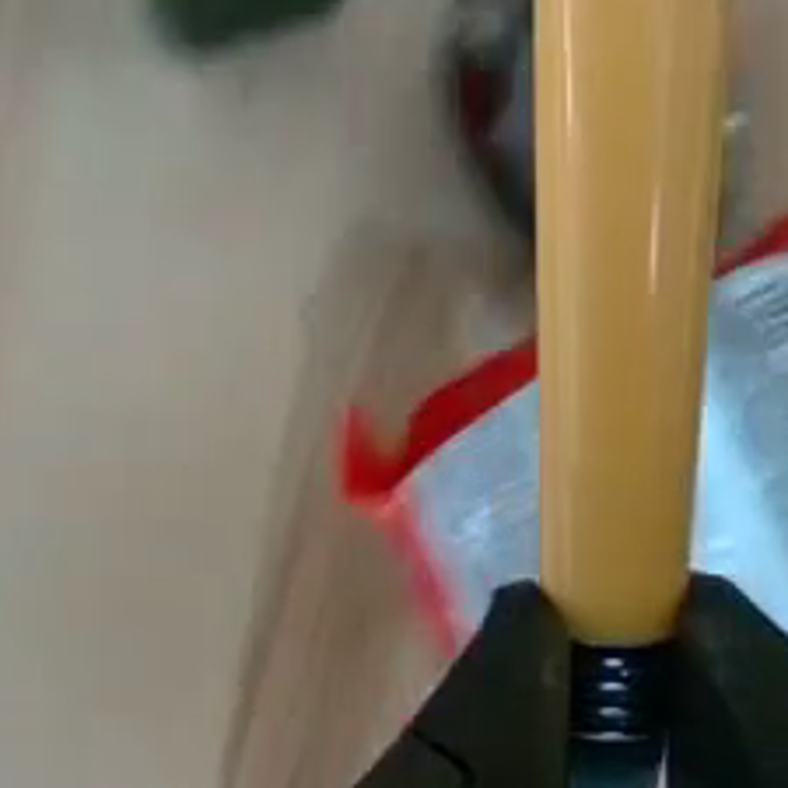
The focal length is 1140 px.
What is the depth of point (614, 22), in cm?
8.7
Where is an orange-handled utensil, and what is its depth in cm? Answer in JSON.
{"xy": [625, 208], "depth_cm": 9.1}
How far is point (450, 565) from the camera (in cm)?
14.4
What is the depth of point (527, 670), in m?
0.084
